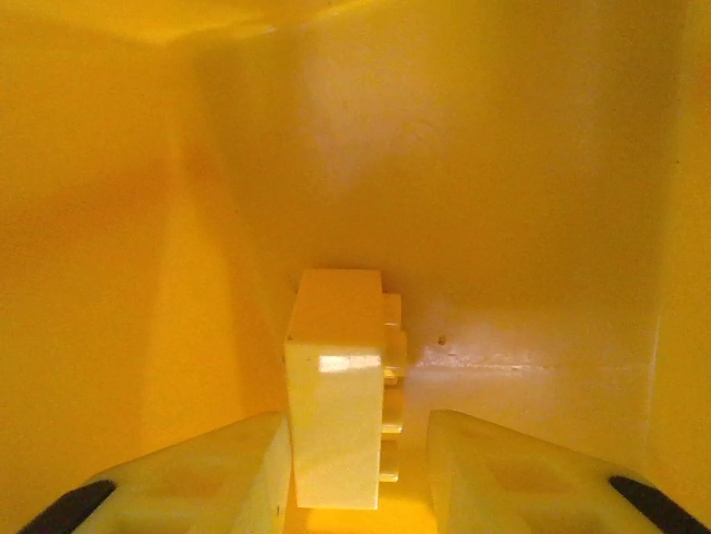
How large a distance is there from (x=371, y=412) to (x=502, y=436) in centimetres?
2.6

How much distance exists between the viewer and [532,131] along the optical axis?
0.087 metres

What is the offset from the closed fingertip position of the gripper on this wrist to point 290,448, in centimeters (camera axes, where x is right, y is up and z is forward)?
(-1.4, -0.3, 0.0)

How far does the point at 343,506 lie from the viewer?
100mm

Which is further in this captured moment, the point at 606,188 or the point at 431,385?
the point at 431,385

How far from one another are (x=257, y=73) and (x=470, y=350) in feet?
0.270

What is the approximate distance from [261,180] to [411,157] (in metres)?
0.035

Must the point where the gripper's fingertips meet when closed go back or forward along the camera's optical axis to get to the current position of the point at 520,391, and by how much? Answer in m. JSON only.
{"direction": "forward", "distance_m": 0.020}

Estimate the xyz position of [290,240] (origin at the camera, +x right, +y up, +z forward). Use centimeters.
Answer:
(-1.5, 0.7, 10.7)

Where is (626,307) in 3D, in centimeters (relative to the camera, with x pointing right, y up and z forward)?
(6.2, -0.9, 9.7)

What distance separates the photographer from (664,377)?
97 mm

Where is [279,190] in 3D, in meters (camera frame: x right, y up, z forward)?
(-0.017, 0.018, 0.103)

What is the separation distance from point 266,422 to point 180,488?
0.019 m

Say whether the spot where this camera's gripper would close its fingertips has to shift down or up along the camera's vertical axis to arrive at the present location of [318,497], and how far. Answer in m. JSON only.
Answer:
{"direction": "down", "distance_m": 0.017}

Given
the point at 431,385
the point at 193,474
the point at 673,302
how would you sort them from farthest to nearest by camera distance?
the point at 431,385, the point at 673,302, the point at 193,474

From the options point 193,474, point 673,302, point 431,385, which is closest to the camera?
point 193,474

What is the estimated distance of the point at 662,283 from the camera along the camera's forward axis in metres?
0.092

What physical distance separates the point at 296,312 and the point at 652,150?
0.077 meters

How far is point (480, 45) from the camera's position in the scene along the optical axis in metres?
0.083

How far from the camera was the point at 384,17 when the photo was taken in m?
0.084

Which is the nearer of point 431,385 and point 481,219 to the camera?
point 481,219

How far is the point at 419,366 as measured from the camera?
0.116 m

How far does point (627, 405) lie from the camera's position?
10.7cm

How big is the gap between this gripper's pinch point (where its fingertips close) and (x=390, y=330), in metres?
0.023

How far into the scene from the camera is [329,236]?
4.15 inches

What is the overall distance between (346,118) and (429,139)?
0.018m
